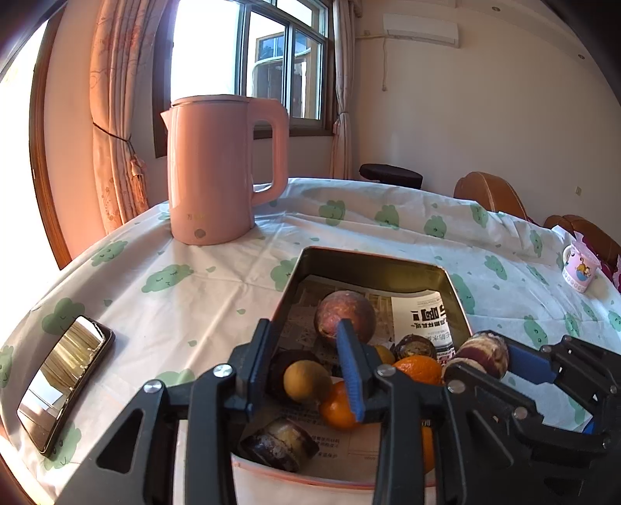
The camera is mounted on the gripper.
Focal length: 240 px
Query: I'd like to know the distance between the rectangular metal tin at pixel x=373, y=268 and the pink kettle at pixel x=217, y=167. [mm] Return JSON.
Result: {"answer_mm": 236}
Query: Guess how far the white cloth at pixel x=202, y=284 is from the lens. [mm] Return JSON.
Result: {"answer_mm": 251}
Query: distance from camera to the pink kettle at pixel x=217, y=167? [mm] Return JSON.
Result: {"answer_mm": 286}
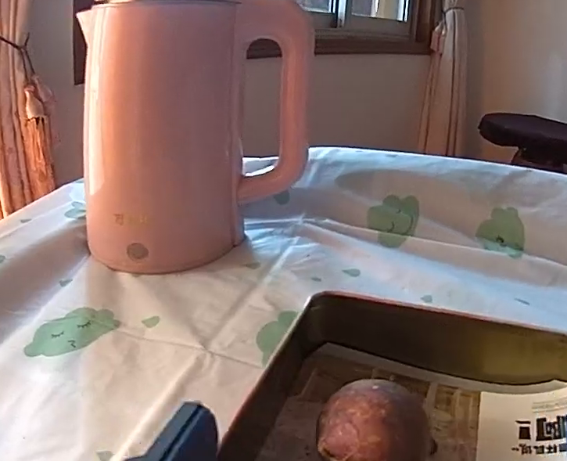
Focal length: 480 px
Query: I'd like to know the distance between the tin at pixel x=443, y=326 and the spot at pixel x=269, y=445. [mm] Return JSON.
Result: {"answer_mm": 109}
Query: Guess how far the spot at pixel x=102, y=337 is from the lens. [mm] Return JSON.
Result: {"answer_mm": 293}
Query: distance from camera to the spot at pixel x=269, y=445? [mm] Return JSON.
Result: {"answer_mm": 211}
